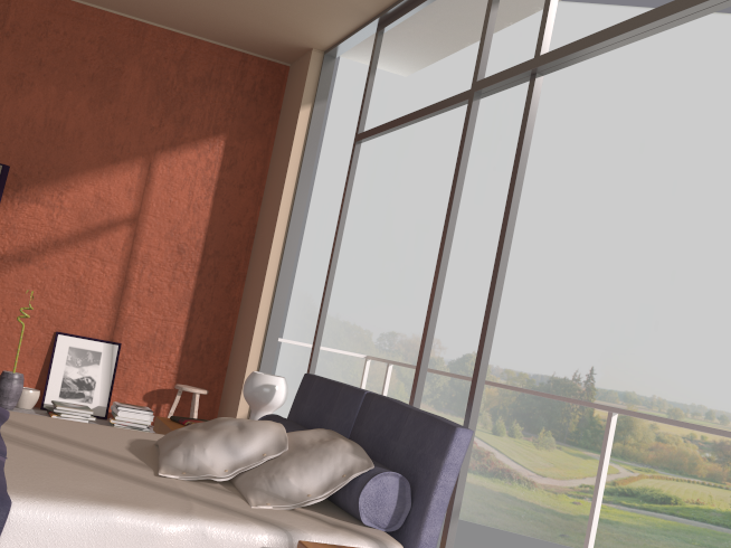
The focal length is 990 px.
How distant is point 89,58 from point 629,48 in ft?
61.2

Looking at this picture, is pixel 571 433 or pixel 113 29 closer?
pixel 113 29

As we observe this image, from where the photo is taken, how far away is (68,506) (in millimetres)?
2631

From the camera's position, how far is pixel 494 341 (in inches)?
927

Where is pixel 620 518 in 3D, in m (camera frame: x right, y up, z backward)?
(5.74, -5.49, -22.07)

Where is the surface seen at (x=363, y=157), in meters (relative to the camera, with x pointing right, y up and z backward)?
(-0.04, 2.97, -25.26)

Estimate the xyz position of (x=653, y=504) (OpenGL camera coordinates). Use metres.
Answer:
(6.42, -5.15, -21.90)

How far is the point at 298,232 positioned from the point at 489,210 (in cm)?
1737

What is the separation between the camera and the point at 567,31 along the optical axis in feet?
78.8

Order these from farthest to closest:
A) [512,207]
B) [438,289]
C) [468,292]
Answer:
[468,292] → [438,289] → [512,207]

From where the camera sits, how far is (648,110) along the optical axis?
23128mm

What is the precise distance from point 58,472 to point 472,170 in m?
21.8

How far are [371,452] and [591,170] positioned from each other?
2071cm

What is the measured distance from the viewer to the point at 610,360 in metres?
22.6

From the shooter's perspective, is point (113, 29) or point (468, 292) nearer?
point (113, 29)

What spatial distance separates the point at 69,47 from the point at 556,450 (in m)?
17.8

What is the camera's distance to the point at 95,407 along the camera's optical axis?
7.06 m

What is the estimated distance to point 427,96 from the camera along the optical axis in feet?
81.8

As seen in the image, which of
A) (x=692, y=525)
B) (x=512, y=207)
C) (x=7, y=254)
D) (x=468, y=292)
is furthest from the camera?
(x=468, y=292)

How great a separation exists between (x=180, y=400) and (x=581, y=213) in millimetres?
17358

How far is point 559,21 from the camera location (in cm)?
2411

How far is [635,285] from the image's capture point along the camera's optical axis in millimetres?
22680

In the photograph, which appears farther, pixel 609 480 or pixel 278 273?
pixel 609 480
